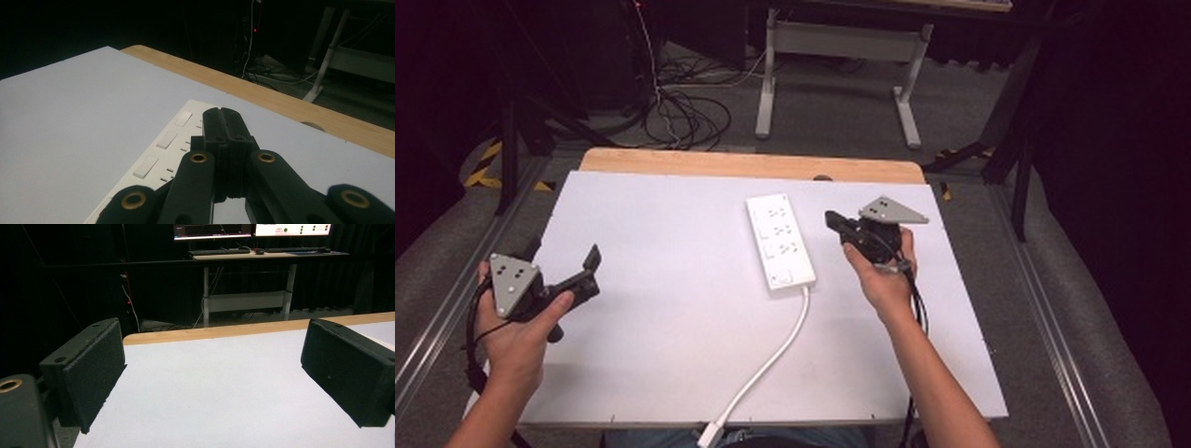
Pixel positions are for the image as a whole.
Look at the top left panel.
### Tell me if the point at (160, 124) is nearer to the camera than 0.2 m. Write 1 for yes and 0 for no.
0

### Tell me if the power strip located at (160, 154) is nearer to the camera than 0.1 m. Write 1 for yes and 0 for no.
0

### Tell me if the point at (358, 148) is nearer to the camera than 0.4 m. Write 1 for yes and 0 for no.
1

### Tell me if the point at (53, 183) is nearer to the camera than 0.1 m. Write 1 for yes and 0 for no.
0

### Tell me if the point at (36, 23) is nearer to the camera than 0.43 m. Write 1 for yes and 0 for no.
0

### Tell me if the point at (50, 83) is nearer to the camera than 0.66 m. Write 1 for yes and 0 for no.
1

